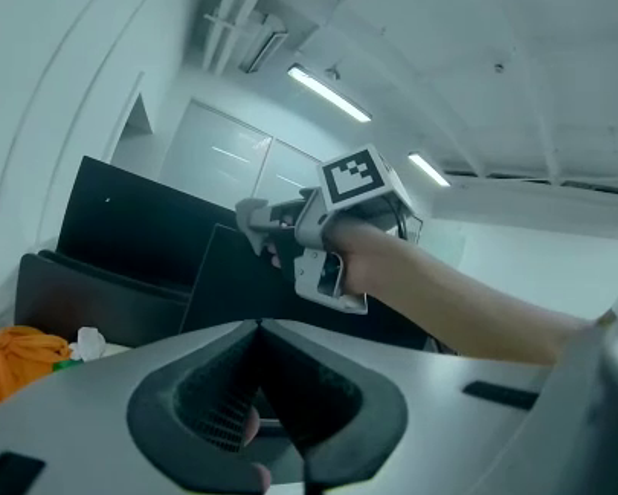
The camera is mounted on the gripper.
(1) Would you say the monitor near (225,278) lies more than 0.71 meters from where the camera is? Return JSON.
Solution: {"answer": false}
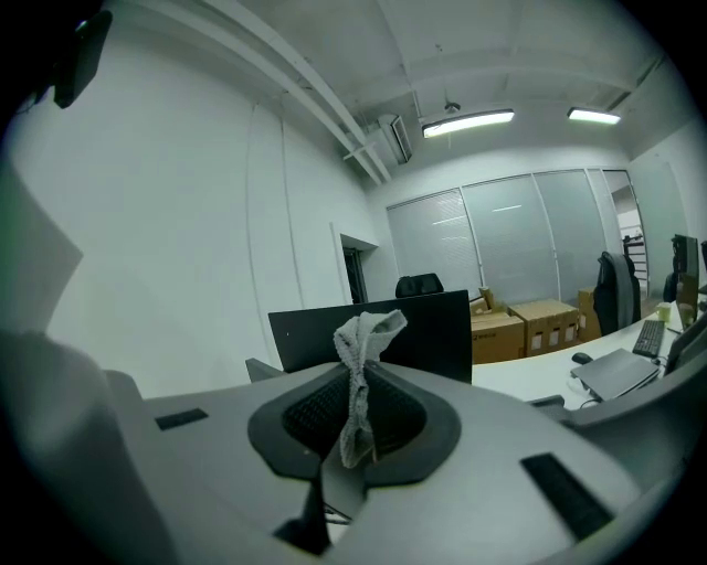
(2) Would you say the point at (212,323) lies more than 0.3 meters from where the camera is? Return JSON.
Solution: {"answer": true}
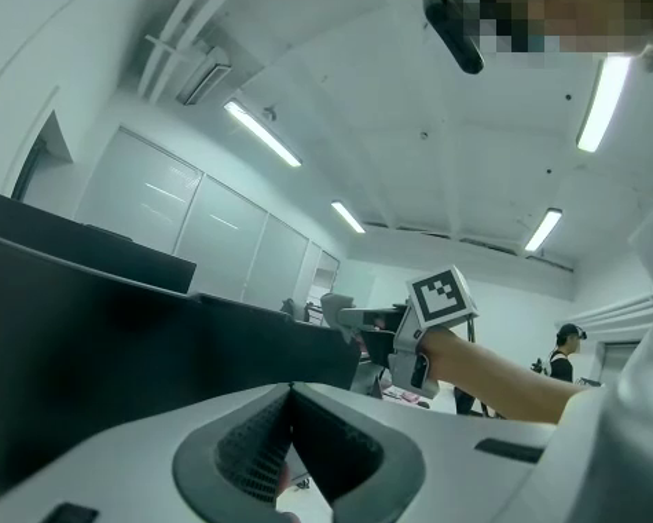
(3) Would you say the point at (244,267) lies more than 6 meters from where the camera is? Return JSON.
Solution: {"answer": false}
